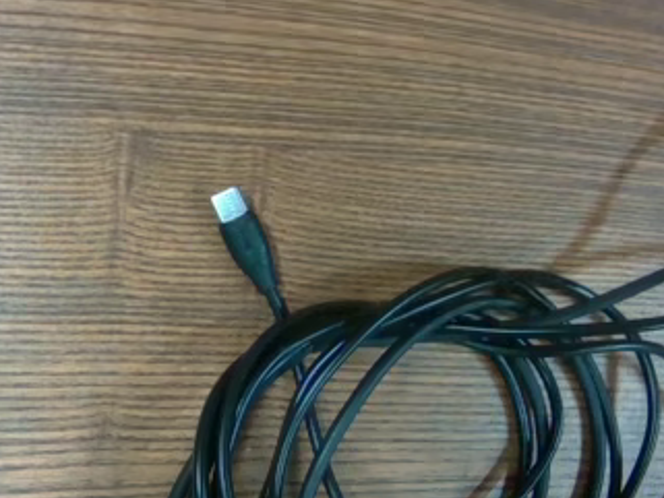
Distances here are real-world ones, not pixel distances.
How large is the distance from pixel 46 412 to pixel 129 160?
0.07 metres

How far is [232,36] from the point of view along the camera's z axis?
7.42 inches

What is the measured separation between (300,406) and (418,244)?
6.2cm

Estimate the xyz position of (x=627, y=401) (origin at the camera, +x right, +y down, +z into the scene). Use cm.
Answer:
(9.4, 4.9, 21.5)

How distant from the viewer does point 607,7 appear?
8.89 inches

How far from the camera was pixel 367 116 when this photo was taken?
198mm

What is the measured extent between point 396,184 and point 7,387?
119 millimetres

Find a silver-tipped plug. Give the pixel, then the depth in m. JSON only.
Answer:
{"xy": [232, 211], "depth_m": 0.175}

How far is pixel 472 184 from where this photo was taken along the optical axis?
0.21m

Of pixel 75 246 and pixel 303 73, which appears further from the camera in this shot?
pixel 303 73

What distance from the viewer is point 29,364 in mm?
164

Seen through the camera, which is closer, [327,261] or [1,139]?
[1,139]

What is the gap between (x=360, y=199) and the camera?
0.639 ft

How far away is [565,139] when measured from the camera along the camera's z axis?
0.711 feet

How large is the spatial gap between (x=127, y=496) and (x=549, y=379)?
0.12 meters

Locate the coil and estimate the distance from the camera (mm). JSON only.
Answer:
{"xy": [435, 463], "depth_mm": 194}

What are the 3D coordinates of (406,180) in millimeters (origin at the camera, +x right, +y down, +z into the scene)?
(21, -20, 200)

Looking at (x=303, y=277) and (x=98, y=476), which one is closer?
(x=98, y=476)

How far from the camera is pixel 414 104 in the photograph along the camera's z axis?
0.20 meters
